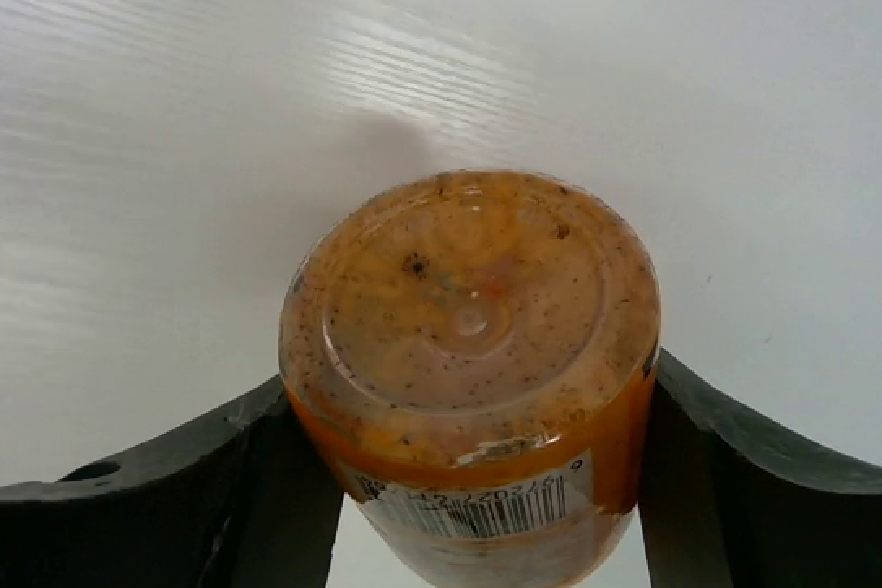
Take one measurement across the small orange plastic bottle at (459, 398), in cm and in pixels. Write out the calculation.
Real size ≈ 8.3 cm
Edges: (433, 583), (493, 170)
Size in pixels = √((493 - 433)² + (583 - 170)²) = 417 px
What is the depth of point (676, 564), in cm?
9.9
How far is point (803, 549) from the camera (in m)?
0.06
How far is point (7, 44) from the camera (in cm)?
14.2
